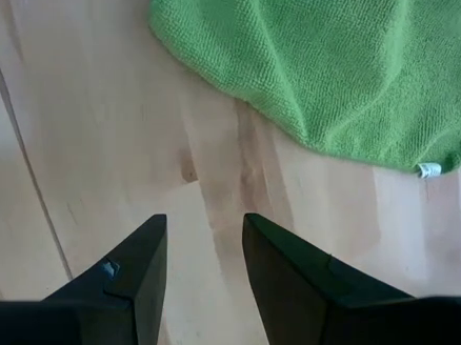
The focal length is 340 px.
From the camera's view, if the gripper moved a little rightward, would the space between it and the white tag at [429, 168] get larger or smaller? smaller
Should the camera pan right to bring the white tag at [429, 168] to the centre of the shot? yes
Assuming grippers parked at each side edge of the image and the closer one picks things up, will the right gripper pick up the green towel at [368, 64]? yes
